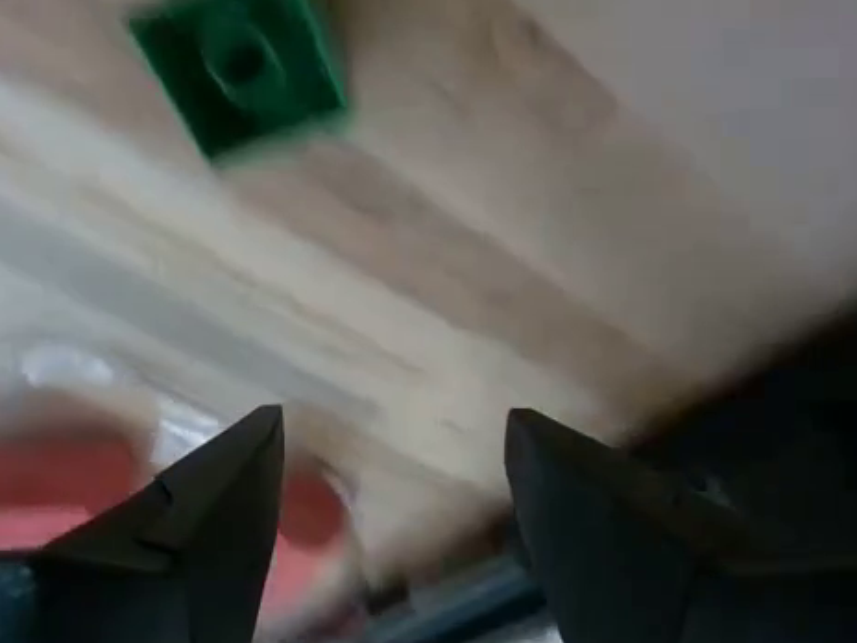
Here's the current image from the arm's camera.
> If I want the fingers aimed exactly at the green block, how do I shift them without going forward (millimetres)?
29 mm left, 64 mm up.
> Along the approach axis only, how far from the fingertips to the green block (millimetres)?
About 20 mm.
